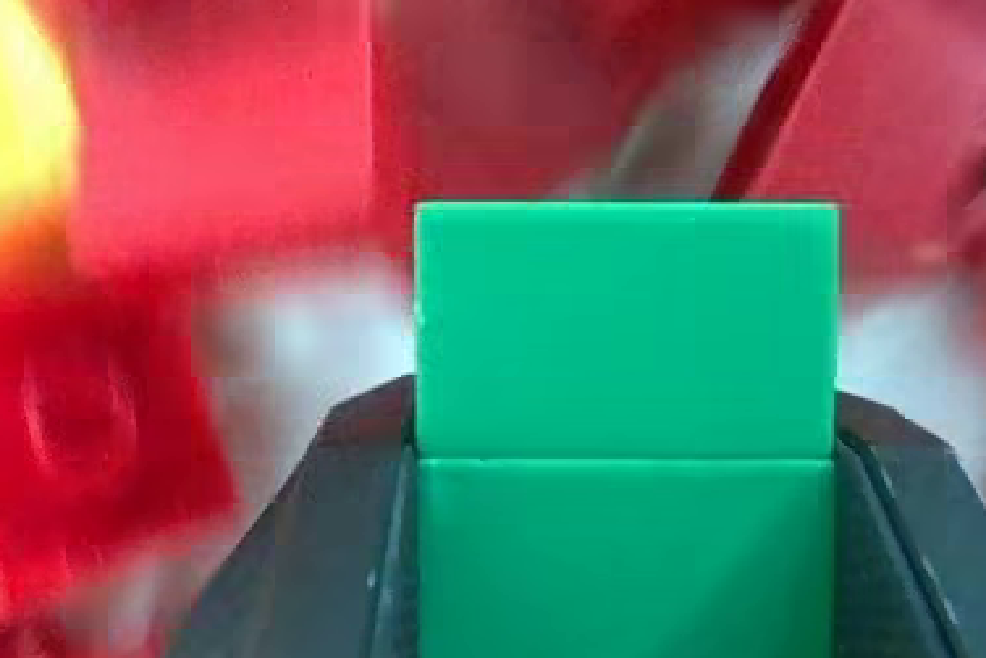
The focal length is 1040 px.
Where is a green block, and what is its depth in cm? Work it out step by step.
Pixel: (628, 444)
Opposite edges: (418, 470), (832, 470)
Apparent span = 832 - 418 = 414 px
Real span ≈ 3.1 cm
Distance = focal length · real span / apparent span = 1040 · 3.1 / 414 = 7.8 cm
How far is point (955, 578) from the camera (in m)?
0.065
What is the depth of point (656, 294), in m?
0.079
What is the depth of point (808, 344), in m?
0.078
